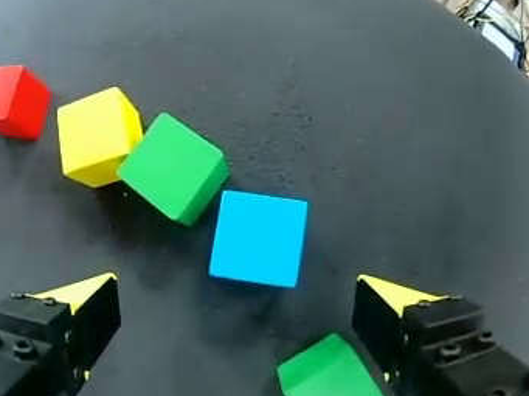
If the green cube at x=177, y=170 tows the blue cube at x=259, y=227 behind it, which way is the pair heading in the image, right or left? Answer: left
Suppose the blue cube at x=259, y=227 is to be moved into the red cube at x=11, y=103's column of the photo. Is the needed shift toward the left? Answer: yes
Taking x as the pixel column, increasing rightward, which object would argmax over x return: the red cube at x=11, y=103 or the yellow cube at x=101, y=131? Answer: the yellow cube
